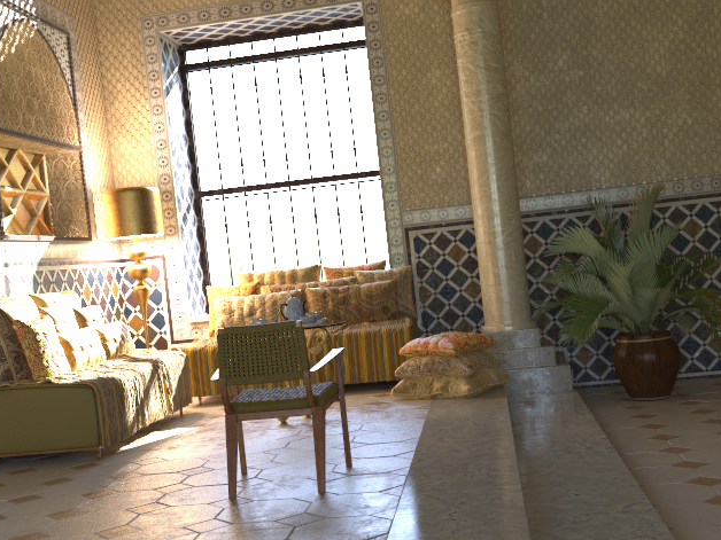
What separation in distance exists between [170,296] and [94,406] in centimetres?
474

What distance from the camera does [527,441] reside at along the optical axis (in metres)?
9.08

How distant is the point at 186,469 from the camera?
836 cm

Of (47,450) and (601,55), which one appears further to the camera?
(601,55)

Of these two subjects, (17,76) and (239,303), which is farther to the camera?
(239,303)

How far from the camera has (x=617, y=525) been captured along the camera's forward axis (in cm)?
620

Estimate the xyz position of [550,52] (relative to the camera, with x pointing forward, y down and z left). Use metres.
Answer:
(13.16, -2.80, -2.43)

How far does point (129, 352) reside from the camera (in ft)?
37.9

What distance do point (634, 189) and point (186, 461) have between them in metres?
7.12

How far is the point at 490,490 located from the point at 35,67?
783 cm

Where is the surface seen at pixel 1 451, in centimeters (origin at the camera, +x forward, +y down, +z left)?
(928, 168, 332)

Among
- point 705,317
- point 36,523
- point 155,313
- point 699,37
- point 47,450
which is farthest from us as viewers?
point 155,313

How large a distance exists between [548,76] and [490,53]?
116 centimetres

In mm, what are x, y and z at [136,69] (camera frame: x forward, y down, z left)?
(13804, -2747, 3070)

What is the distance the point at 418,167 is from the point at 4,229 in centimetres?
543

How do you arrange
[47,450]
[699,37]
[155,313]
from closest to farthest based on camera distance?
1. [47,450]
2. [699,37]
3. [155,313]

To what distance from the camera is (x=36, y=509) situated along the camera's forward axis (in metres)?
7.40

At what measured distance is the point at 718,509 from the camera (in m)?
6.99

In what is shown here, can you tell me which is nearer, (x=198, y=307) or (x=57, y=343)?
(x=57, y=343)

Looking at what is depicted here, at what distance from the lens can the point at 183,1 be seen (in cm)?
1371

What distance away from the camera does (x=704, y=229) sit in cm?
1298

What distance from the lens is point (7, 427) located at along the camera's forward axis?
9250 mm

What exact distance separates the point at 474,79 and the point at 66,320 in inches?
221
